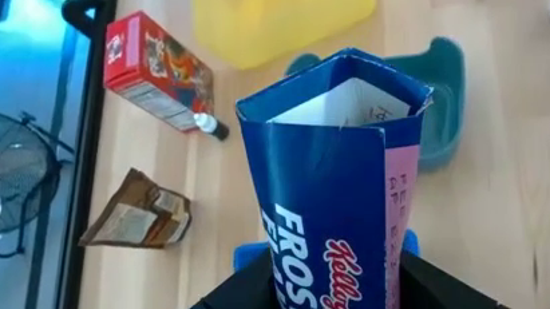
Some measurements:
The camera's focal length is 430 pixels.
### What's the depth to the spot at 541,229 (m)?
0.32 meters from the camera.

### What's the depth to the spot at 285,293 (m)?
0.08 meters from the camera.

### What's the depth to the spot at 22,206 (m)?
1.78 meters from the camera.

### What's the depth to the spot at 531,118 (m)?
0.35 meters from the camera.

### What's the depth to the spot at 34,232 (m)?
1.91 meters from the camera.

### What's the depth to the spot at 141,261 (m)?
0.48 meters from the camera.

